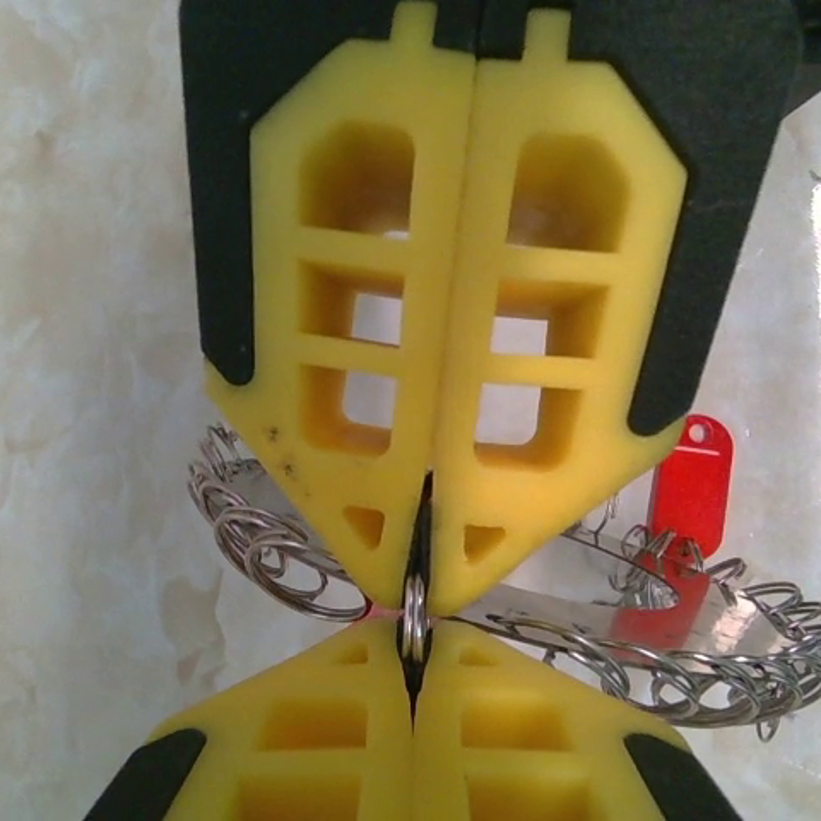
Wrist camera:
Prompt: whats the distance to the red-headed key at (690, 488) from the gripper fingers
Response: About 0.155 meters.

